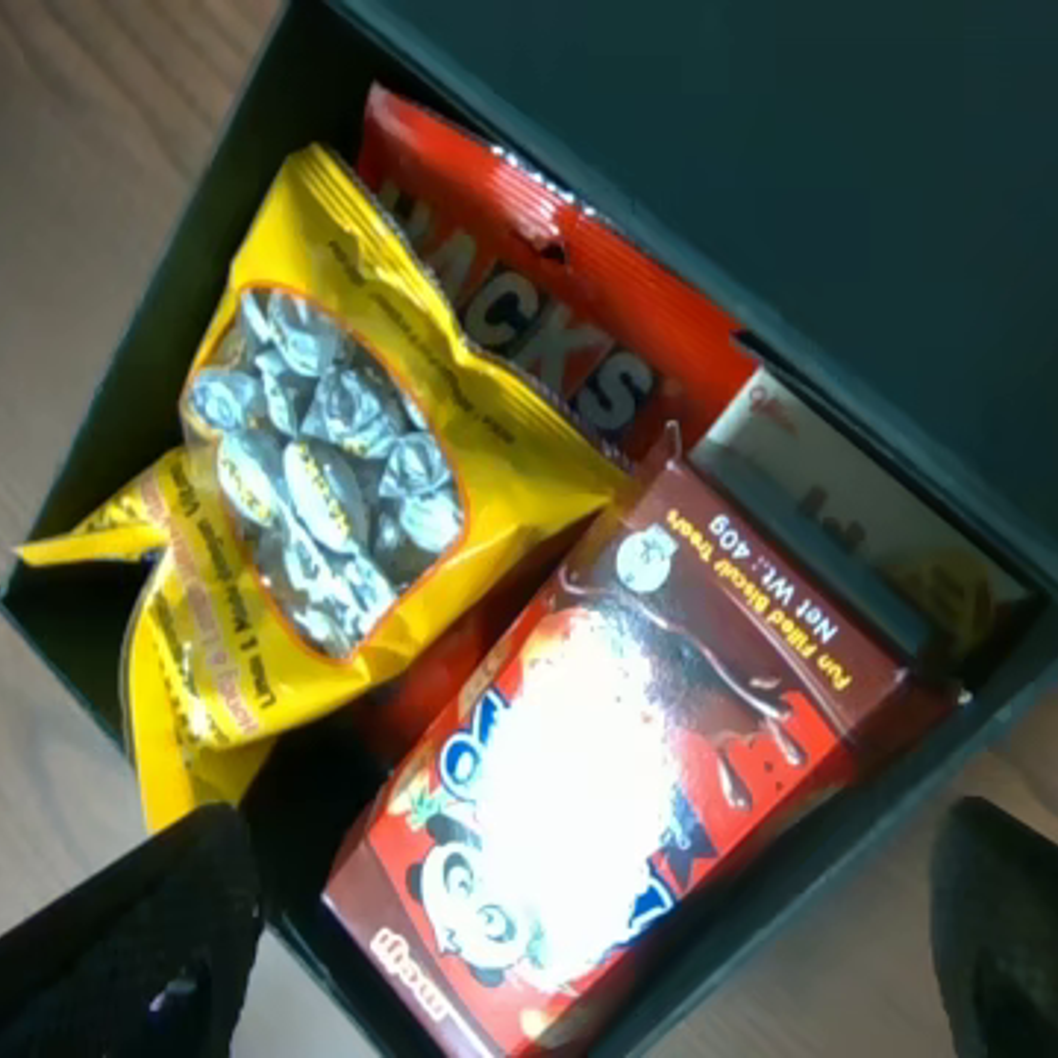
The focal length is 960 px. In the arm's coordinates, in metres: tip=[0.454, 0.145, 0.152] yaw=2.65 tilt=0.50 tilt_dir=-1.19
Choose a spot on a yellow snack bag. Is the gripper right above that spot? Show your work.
Yellow snack bag: at (383, 468)
Spot straight below the gripper: (762, 664)
Offset right in the image ≈ -0.089 m
Offset up in the image ≈ 0.033 m
Image right, in the arm's axes = (cos(yaw), sin(yaw)) = (cos(2.65), sin(2.65)) = (-0.882, 0.472)
Image up, in the arm's axes = (-sin(yaw), cos(yaw)) = (-0.472, -0.882)
Move = offset right * image right + offset up * image up = -0.089 * (-0.882, 0.472) + 0.033 * (-0.472, -0.882) = (0.063, -0.071) m
Goal = tip + move = (0.454, 0.145) + (0.063, -0.071) = (0.517, 0.074) m
Length of the move = sqrt(0.063^2 + (-0.071)^2) = 0.095 m
Lined up (within 0.02 m)? 0.095 >= 0.02, so no
